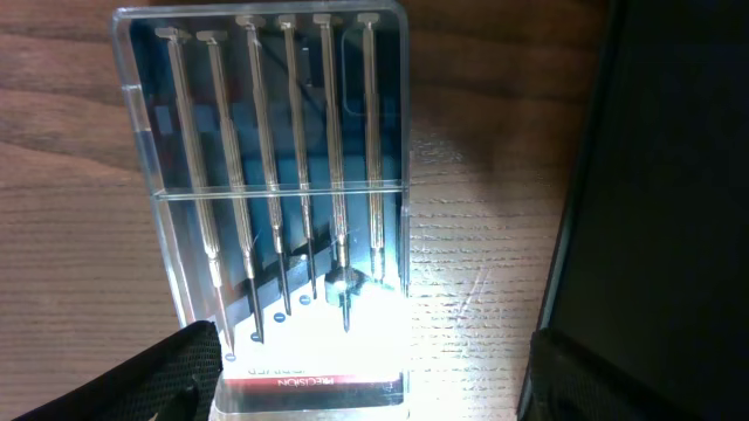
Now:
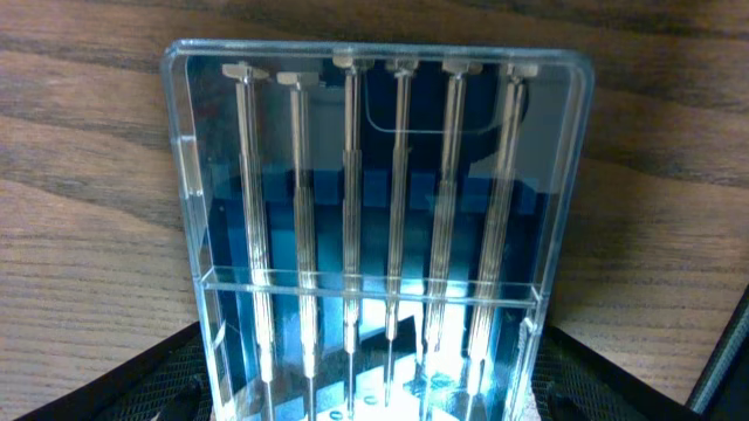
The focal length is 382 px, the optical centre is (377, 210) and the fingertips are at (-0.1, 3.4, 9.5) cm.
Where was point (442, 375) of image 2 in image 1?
[353, 266]
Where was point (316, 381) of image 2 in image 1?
[256, 281]
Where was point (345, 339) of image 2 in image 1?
[274, 242]
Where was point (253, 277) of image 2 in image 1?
[193, 189]
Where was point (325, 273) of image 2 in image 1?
[253, 185]
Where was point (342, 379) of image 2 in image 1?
[275, 277]
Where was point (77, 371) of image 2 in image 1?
[60, 306]
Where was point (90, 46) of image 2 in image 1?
[52, 25]
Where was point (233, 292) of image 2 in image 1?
[183, 210]
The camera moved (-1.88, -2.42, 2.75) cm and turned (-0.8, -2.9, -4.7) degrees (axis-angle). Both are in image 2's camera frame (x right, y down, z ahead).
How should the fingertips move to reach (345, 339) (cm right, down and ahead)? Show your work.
Match in image 1: (274, 242)
Lens distortion: small
Without the rotation = (274, 242) rotated by (0.8, 2.9, 4.7) degrees = (293, 229)
Disparity in y = 229 − 339 = -110 px
Pixels from centre = 229 − 210 = 19 px
Depth = (focal length × move down − pixels from centre × move ahead) ÷ disparity = (382 × (-2.42) − 19 × 2.75) ÷ (-110) = (-924.44 − 52.25) ÷ (-110) = -976.69 ÷ (-110) = 8.9 cm
Right of the camera = (x − centre x) × depth ÷ focal length = (345 − 377) × 8.9 ÷ 382 = -0.7 cm
Down from the camera = (y − centre y) × depth ÷ focal length = (339 − 210) × 8.9 ÷ 382 = 3.0 cm
Offset = (right, down, depth) − fingertips = (-0.7, 3.0, 8.9) − (-0.1, 3.4, 9.5) = (-0.6, -0.4, -0.6) cm
Would closing now pinch that exact spot? yes
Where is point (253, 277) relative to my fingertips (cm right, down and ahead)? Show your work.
Match in image 1: (193, 189)
Lens distortion: small
Without the rotation = (193, 189) rotated by (0.8, 2.9, 4.7) degrees = (219, 170)
Disparity in y = 170 − 277 = -107 px
Pixels from centre = 170 − 210 = -40 px
Depth = (focal length × move down − pixels from centre × move ahead) ÷ disparity = (382 × (-2.42) − (-40) × 2.75) ÷ (-107) = (-924.44 − (-110)) ÷ (-107) = -814.44 ÷ (-107) = 7.6 cm
Right of the camera = (x − centre x) × depth ÷ focal length = (253 − 377) × 7.6 ÷ 382 = -2.5 cm
Down from the camera = (y − centre y) × depth ÷ focal length = (277 − 210) × 7.6 ÷ 382 = 1.3 cm
Offset = (right, down, depth) − fingertips = (-2.5, 1.3, 7.6) − (-0.1, 3.4, 9.5) = (-2.4, -2.1, -1.9) cm
Would closing now pinch that exact spot? no
